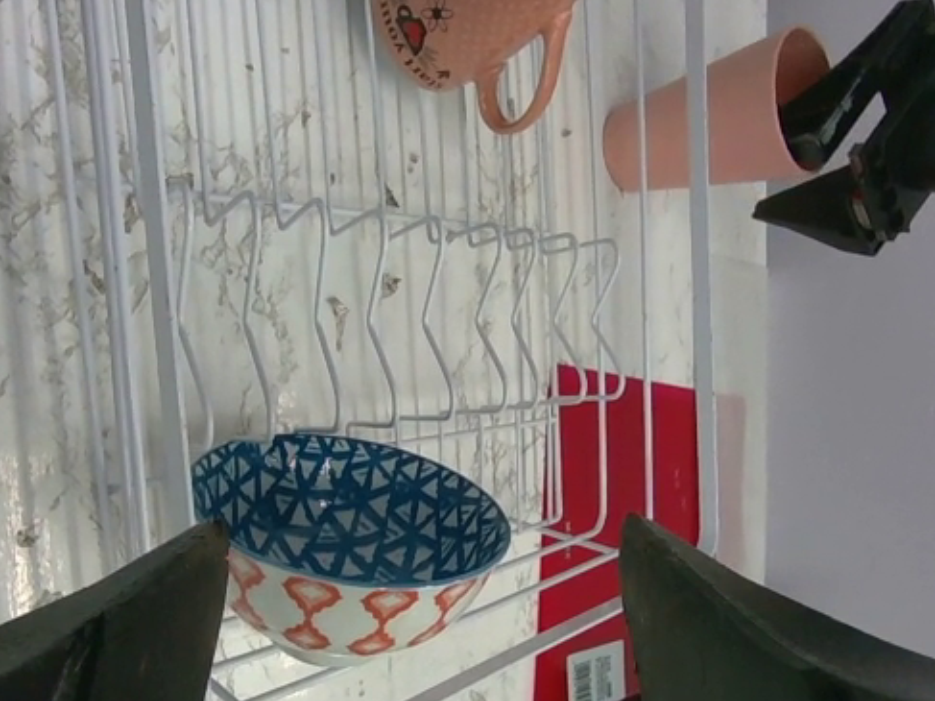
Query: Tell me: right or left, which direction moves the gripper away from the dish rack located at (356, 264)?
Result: Right.
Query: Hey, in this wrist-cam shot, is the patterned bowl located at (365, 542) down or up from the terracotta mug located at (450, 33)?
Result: Down.
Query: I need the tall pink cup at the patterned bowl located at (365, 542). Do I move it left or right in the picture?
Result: Left.
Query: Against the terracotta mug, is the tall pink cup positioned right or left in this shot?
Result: Right.
